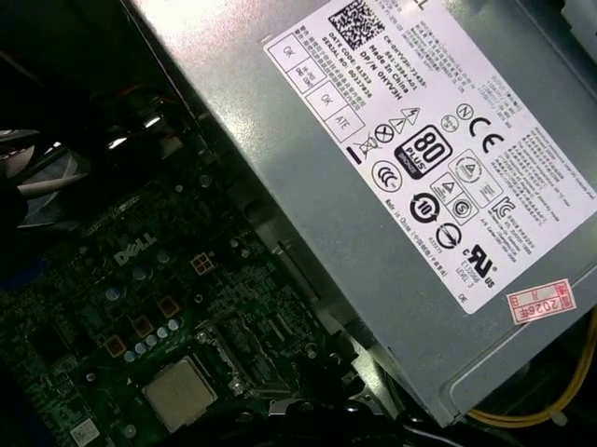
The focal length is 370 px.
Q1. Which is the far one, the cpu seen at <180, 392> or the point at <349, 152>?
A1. That's the cpu seen at <180, 392>.

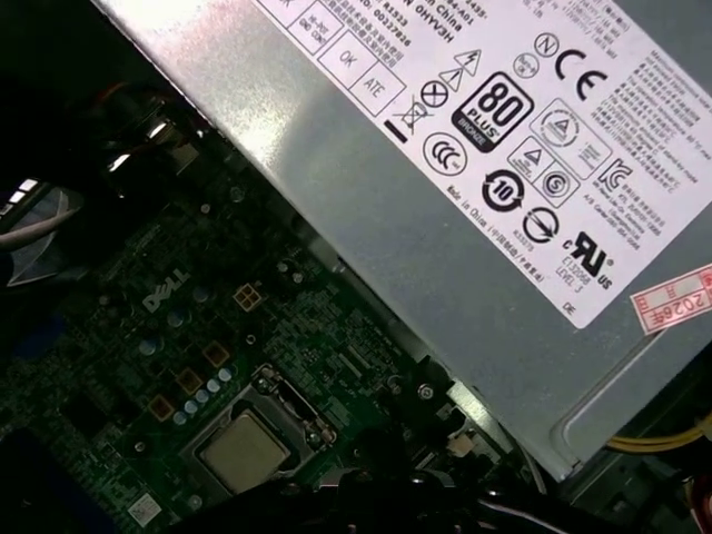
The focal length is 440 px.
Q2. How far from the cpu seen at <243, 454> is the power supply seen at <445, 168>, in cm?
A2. I get 18.3 cm.

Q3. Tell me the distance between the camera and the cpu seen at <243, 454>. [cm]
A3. 20.8 cm, roughly.

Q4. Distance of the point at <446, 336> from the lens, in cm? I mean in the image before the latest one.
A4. The point at <446, 336> sits about 8.1 cm away.

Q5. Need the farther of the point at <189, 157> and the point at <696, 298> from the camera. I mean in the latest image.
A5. The point at <189, 157> is deeper.

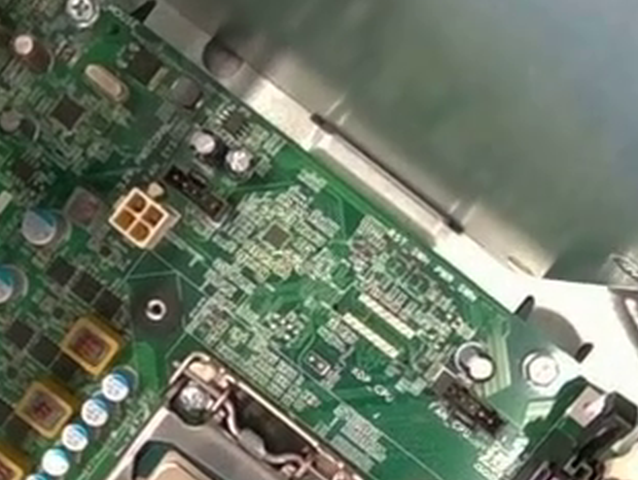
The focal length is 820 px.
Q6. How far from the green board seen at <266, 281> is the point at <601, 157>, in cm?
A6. 10.7 cm or so.

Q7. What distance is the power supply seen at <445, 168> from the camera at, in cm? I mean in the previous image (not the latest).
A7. Roughly 7.2 cm from the viewpoint.

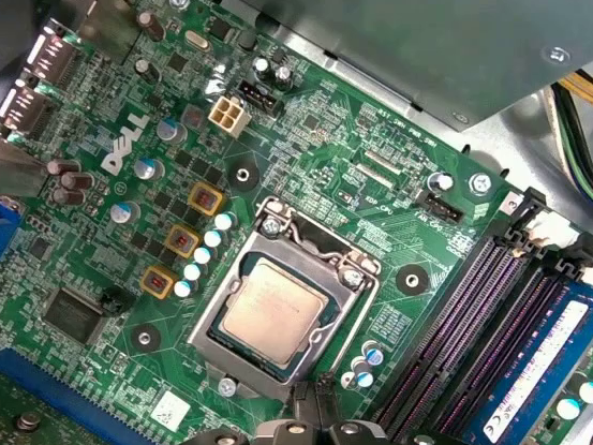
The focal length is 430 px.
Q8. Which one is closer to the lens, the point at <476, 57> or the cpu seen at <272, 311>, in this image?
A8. The point at <476, 57>, by the look of it.

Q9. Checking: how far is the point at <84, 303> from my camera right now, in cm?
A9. Estimated at 16.6 cm.

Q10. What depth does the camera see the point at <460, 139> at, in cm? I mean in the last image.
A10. 16.8 cm from the camera.

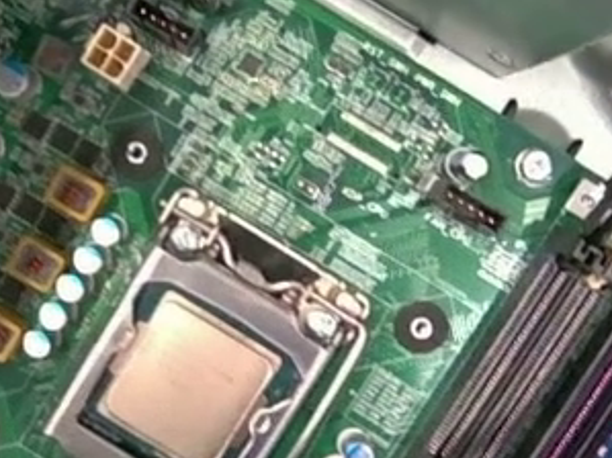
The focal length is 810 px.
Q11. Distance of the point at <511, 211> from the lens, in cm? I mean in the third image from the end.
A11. Depth: 14.6 cm.

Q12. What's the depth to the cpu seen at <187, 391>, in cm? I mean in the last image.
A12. That's 18.0 cm.

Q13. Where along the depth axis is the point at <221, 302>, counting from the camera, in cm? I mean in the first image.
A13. Roughly 21.9 cm from the viewpoint.

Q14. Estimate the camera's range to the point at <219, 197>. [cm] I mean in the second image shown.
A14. Roughly 21.6 cm.

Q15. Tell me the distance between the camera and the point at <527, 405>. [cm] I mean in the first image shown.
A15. 22.6 cm, roughly.

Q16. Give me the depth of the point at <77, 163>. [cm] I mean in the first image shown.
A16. Maybe 15.5 cm.

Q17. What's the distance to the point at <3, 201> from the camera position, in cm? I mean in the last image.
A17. 17.8 cm or so.

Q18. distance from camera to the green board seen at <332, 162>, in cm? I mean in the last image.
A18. That's 18.6 cm.

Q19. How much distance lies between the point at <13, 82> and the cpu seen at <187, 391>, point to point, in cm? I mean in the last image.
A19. Around 7.8 cm.

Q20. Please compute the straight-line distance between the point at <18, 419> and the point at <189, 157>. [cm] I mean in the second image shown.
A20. About 15.6 cm apart.

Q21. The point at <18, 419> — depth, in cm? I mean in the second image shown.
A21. The depth is 21.4 cm.

